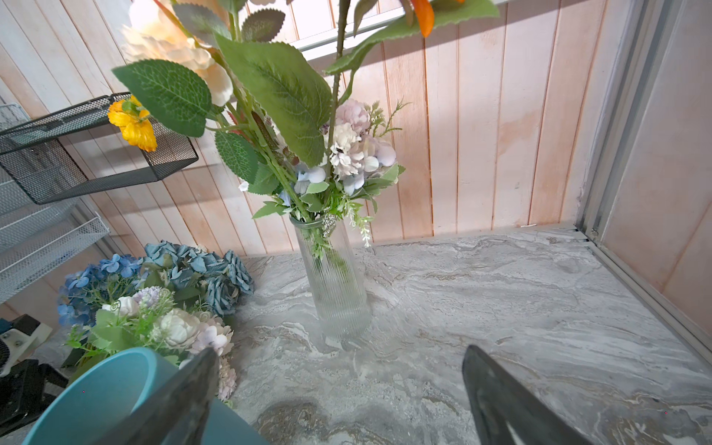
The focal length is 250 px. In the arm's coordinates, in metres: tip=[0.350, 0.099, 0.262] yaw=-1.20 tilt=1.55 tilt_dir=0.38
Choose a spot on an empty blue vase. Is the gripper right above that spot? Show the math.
Empty blue vase: at (104, 396)
Going straight down, the gripper lands: below the image
Offset right in the image ≈ -0.176 m
Offset up in the image ≈ 0.036 m
Image right, in the arm's axes = (cos(yaw), sin(yaw)) = (cos(-1.20), sin(-1.20)) = (0.362, -0.932)
Image up, in the arm's axes = (-sin(yaw), cos(yaw)) = (0.932, 0.362)
Move = offset right * image right + offset up * image up = -0.176 * (0.362, -0.932) + 0.036 * (0.932, 0.362) = (-0.030, 0.177) m
Target = tip + move = (0.350, 0.099) + (-0.030, 0.177) = (0.320, 0.276) m
Length of the move = sqrt((-0.030)^2 + 0.177^2) = 0.180 m
Lined up (within 0.02 m)? 0.180 >= 0.02, so no
